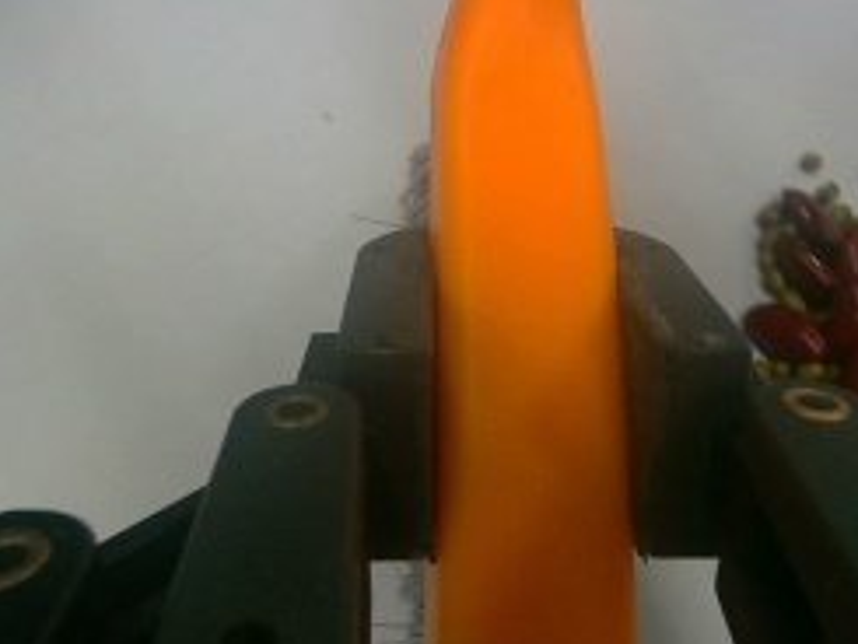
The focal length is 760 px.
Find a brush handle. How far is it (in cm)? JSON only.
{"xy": [534, 572], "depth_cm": 8.3}
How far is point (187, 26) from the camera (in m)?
0.201
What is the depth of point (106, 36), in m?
0.205
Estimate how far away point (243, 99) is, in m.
0.191
